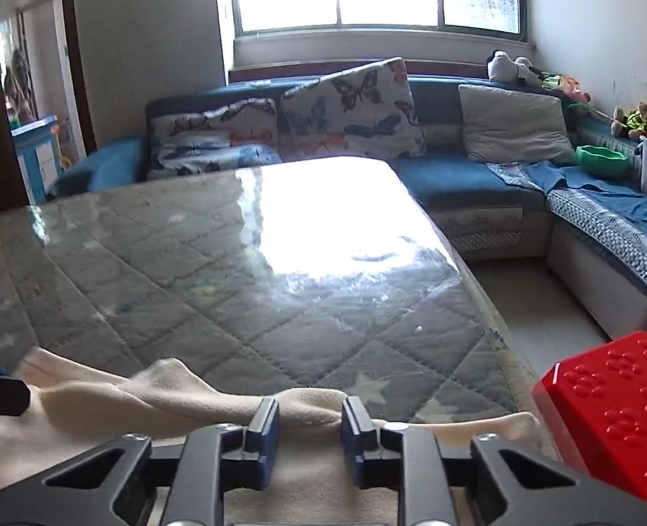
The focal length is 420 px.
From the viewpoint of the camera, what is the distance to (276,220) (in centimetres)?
41.7

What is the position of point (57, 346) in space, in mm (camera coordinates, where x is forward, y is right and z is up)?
(251, -188, -54)

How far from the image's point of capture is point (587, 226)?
124.4 centimetres

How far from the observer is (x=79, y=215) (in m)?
0.502

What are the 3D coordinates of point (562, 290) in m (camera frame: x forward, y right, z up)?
(1.458, 0.936, -0.086)

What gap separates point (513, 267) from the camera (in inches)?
64.31

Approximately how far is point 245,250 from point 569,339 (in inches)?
49.56

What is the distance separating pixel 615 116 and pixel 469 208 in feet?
3.641

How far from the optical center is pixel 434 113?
197.2 cm

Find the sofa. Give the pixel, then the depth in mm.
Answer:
(468, 180), 1578 mm

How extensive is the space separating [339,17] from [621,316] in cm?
243.2

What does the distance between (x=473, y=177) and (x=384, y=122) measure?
51.1 centimetres

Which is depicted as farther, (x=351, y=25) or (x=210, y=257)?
(x=351, y=25)

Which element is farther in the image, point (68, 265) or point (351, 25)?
point (351, 25)

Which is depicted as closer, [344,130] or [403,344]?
[403,344]

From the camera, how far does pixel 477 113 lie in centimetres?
191.2

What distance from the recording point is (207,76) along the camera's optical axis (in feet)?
6.435

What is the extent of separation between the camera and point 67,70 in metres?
3.489
